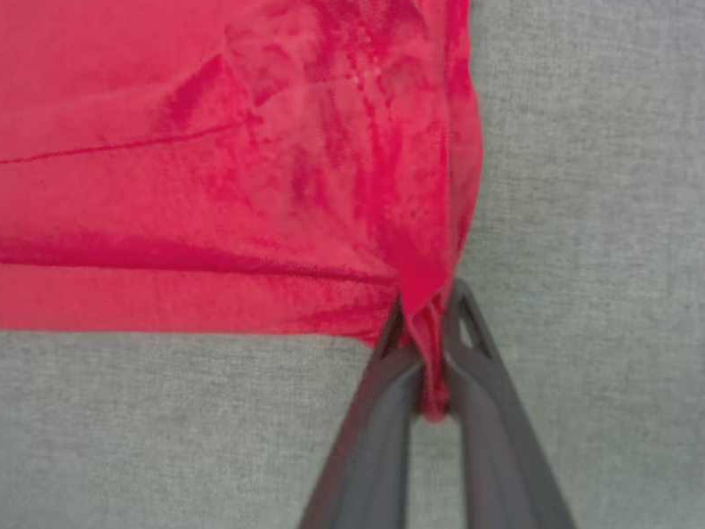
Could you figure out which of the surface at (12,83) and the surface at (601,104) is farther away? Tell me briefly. Farther: the surface at (12,83)
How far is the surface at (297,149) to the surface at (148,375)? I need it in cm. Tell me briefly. Roughly 8.4 centimeters.
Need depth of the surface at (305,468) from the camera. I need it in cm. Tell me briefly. Roughly 14.3 centimeters.
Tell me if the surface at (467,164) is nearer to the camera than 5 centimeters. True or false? false
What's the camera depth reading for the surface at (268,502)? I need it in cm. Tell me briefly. Somewhere near 14.6 centimeters.
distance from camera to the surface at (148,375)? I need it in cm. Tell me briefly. It's about 14.6 centimeters away.
